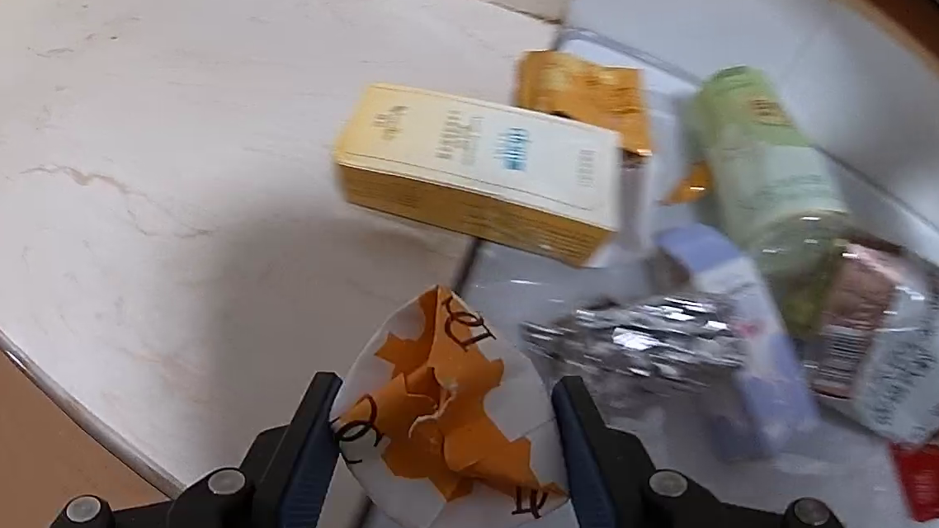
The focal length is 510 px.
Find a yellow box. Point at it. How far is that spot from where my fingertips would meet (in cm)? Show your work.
Where the fingertips would meet: at (453, 386), depth ≈ 13.1 cm
Yellow box: at (482, 176), depth ≈ 19.6 cm
Ahead = object depth - fingertip depth = 19.6 - 13.1 = 6.5 cm
Right of the fingertips ≈ 1.1 cm
Down from the fingertips ≈ -6.4 cm
Total distance = √(ahead² + right² + down²) = √(6.5² + 1.1² + (-6.4)²) = 9.2 cm
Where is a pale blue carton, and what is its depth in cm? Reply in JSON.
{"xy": [754, 341], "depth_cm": 18.3}
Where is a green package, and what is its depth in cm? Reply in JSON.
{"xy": [762, 160], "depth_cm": 20.7}
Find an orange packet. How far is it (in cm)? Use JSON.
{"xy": [583, 102], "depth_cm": 24.2}
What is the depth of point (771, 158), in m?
0.20
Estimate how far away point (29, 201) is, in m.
0.22
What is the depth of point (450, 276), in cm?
22.2
